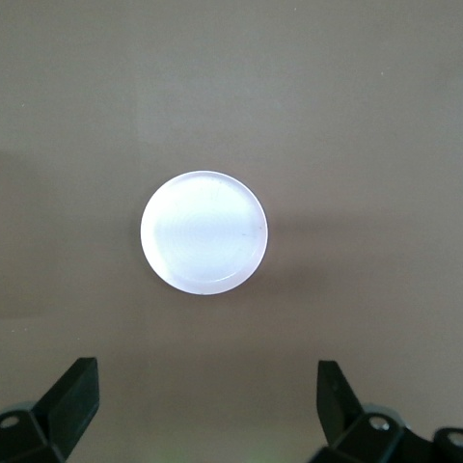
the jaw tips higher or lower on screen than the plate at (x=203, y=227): lower
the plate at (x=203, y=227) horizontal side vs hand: left
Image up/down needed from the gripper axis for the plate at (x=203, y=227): up
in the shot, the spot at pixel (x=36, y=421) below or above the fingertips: below
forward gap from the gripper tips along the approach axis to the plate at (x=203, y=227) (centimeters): 40.1
